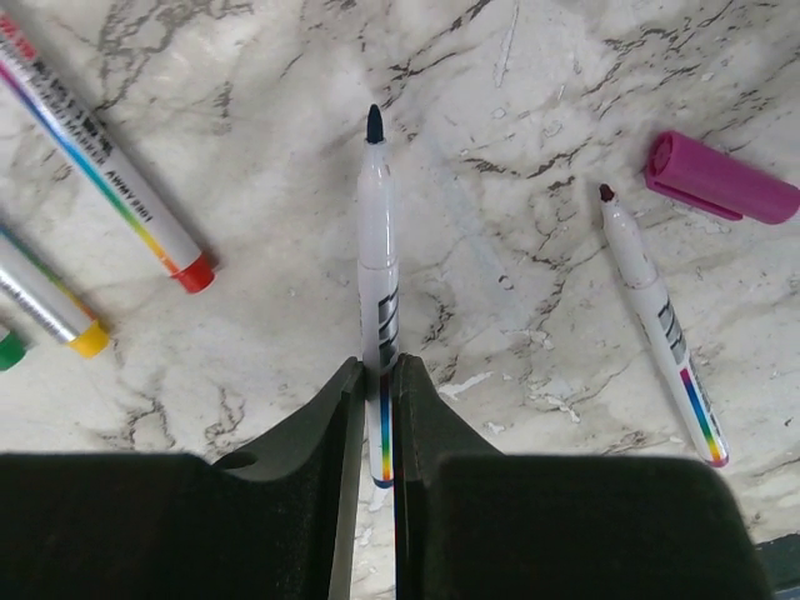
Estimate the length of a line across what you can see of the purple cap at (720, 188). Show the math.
Physical span ≈ 1.5 cm
Opposite edges: (710, 213), (733, 159)
Span in the image = √((733 - 710)² + (213 - 159)²) = 59 px
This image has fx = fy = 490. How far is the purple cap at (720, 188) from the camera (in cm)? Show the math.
Depth = focal length · physical span / span in the image = 490 · 1.5 / 59 = 12.5 cm
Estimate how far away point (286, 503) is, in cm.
4.6
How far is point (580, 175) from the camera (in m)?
0.126
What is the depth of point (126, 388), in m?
0.160
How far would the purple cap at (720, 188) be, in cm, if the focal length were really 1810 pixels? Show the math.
Depth = focal length · physical span / span in the image = 1810 · 1.5 / 59 = 46.0 cm
